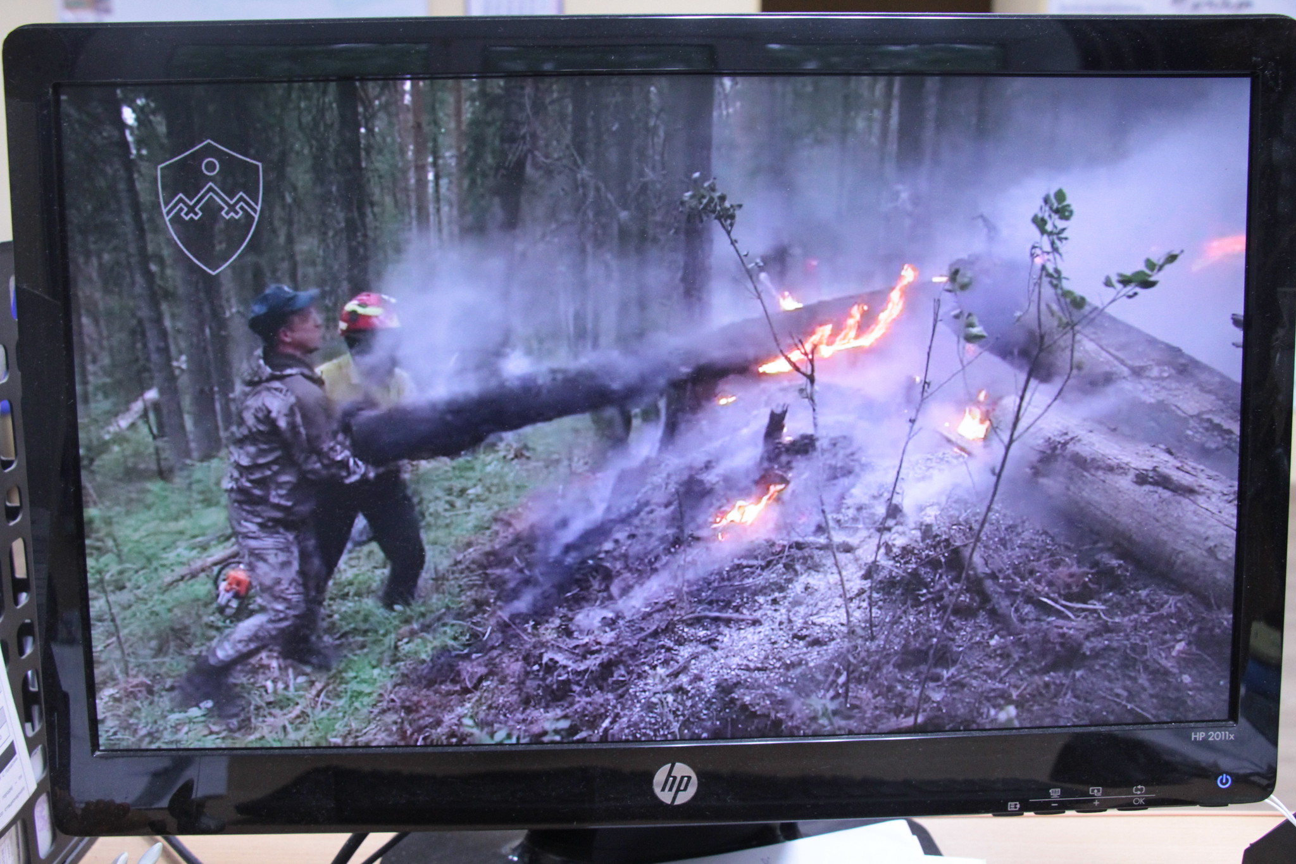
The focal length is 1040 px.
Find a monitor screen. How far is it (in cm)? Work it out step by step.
Location: (656, 408)
Edge pixels: (85, 417), (1236, 399)
Size in the image = sqrt((1236 - 85)**2 + (417 - 399)**2) = 1151 px
True size ~ 44.2 cm
Distance from the camera = focal length * true size / size in the image = 1040 * 44.2 / 1151 = 39.9 cm
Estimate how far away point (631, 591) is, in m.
0.404
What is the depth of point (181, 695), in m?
0.405
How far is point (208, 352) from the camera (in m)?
0.389
